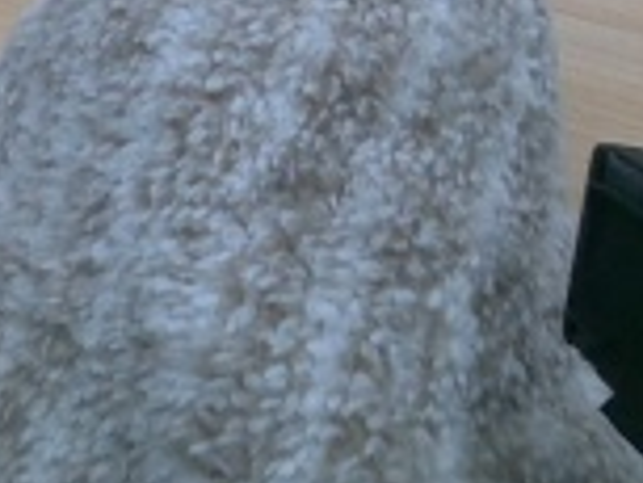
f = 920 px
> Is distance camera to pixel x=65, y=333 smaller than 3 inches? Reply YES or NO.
NO
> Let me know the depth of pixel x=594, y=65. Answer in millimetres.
194
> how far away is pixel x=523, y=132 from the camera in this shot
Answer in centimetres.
12.2
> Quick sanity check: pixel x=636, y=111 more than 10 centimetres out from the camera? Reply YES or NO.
YES
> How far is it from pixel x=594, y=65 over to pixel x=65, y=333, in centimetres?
12.9
